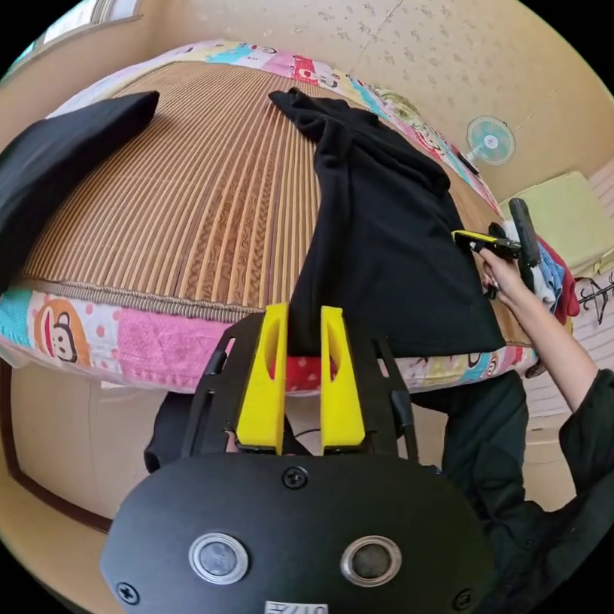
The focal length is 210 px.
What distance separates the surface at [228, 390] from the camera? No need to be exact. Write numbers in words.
Seven centimetres
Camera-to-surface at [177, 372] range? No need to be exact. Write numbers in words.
Sixteen centimetres
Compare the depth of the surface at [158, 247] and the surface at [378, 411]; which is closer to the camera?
The surface at [378, 411]
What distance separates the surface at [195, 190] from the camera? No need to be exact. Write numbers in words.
Twenty-one centimetres
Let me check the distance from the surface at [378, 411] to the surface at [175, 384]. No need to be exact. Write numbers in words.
Eighteen centimetres
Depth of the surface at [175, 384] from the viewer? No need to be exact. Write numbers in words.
Sixteen centimetres
